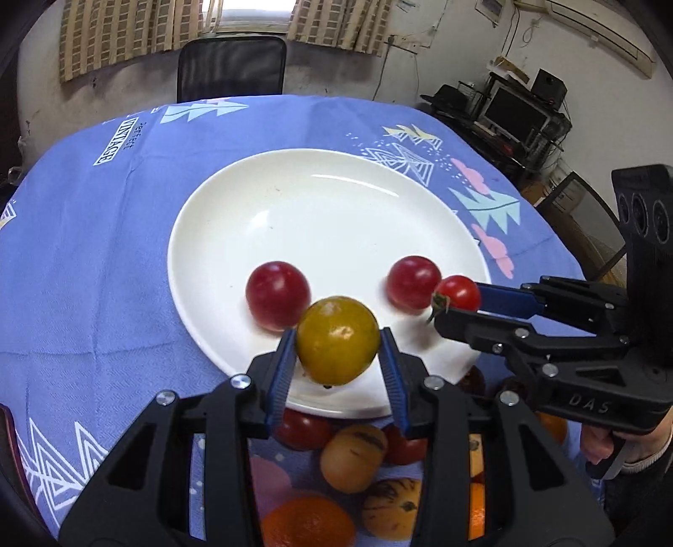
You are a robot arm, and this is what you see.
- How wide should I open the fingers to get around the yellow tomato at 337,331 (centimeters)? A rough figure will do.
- 4cm
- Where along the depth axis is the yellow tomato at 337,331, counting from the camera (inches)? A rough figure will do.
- 4in
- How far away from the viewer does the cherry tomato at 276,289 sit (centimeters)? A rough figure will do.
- 14cm
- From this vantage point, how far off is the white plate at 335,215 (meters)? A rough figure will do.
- 0.24m
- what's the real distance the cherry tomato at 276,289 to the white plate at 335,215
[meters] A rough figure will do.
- 0.12m
